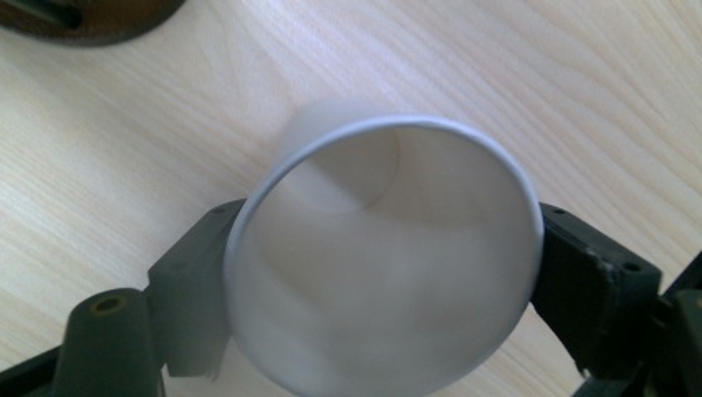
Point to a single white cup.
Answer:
(384, 255)

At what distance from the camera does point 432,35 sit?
0.540ft

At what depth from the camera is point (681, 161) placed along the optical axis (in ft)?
0.65

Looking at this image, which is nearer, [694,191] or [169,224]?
[169,224]

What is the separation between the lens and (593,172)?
0.625 feet

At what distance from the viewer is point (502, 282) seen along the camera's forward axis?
0.09 metres

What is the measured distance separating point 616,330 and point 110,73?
0.606ft

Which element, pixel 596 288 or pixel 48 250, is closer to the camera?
pixel 596 288

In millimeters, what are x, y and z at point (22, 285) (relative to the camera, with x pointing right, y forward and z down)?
(-143, 156, 38)

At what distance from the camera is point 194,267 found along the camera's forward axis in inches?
2.52

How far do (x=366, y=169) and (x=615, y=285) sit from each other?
0.11 metres

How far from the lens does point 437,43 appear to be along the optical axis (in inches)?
6.52

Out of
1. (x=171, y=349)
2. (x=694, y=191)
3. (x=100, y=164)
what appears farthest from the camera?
(x=694, y=191)

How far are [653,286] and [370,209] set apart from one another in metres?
0.11

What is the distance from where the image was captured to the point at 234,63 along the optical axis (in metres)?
0.15

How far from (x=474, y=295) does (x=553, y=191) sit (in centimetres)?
12.6

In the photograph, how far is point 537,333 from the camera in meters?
0.20

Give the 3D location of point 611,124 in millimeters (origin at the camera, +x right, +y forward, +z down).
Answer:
(137, 187, -38)
